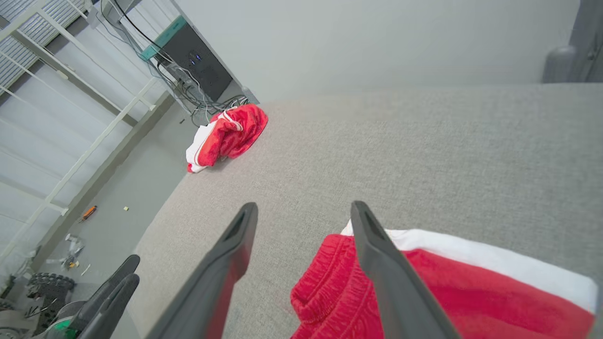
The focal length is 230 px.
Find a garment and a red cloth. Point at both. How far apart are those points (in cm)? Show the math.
Garment: at (224, 138), depth: about 41.6 cm
Red cloth: at (495, 306), depth: about 12.6 cm
Gap in the image plane: about 29.1 cm
Depth gap = 41.6 - 12.6 = 29.0 cm
Distance = sqrt(gap in the image plane^2 + depth gap^2) = sqrt(29.1^2 + 29.0^2) = 41.1 cm
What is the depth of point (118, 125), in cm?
217.5
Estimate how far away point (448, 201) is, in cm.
20.5
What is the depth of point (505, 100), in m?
0.242
